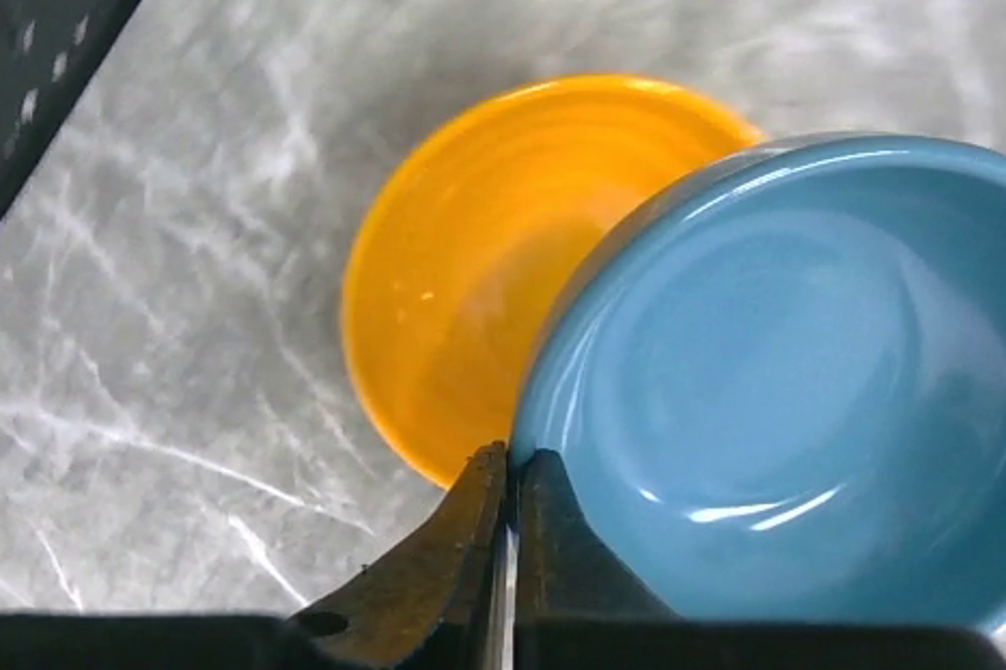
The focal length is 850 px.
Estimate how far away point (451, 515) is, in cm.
10.9
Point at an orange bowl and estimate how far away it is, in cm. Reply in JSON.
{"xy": [472, 238], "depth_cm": 24.1}
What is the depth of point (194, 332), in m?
0.257
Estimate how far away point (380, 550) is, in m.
0.310
